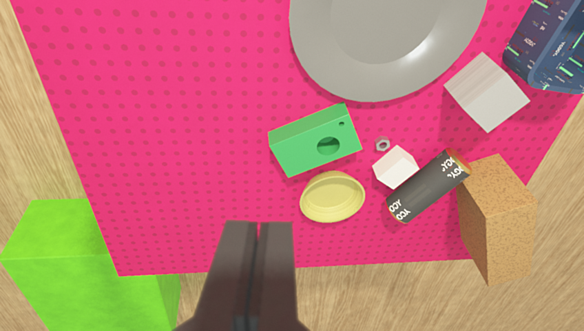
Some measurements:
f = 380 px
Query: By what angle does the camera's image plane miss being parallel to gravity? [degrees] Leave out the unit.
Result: 49
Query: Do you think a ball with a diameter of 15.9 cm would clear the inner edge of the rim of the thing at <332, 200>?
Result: No.
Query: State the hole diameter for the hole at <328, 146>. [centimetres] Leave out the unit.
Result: 3.2
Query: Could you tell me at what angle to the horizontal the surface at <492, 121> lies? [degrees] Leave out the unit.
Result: 0
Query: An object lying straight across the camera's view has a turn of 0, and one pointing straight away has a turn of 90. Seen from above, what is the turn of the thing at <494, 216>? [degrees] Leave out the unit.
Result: 70
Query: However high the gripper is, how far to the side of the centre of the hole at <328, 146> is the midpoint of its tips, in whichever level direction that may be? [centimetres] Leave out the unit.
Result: 23.9
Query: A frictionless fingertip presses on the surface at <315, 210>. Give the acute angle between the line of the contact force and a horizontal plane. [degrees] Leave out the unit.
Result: 27
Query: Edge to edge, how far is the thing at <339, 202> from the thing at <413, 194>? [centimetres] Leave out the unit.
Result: 4.0
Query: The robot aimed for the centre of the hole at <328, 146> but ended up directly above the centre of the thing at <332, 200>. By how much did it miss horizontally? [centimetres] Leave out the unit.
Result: 11.4
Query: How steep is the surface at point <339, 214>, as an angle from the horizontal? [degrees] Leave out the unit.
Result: 66
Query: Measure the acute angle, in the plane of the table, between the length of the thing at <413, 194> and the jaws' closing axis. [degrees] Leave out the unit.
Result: 54
